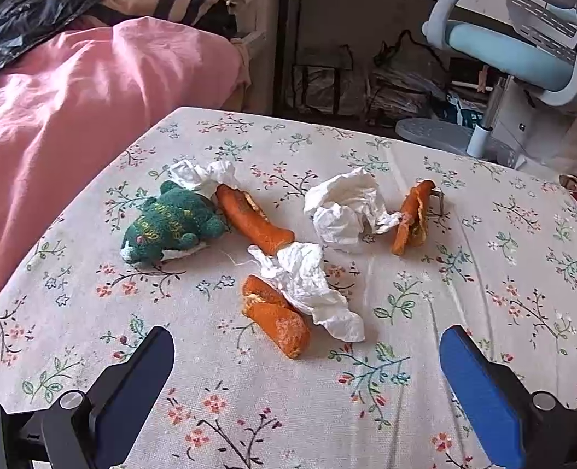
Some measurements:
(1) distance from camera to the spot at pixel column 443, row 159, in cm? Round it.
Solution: 32 cm.
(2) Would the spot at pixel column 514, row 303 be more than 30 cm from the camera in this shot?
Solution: No.
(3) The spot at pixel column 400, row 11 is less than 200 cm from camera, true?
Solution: Yes.
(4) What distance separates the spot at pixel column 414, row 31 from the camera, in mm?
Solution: 1272 mm.
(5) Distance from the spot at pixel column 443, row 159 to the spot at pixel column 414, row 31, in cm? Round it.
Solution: 134 cm.
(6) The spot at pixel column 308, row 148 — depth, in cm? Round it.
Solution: 32 cm.
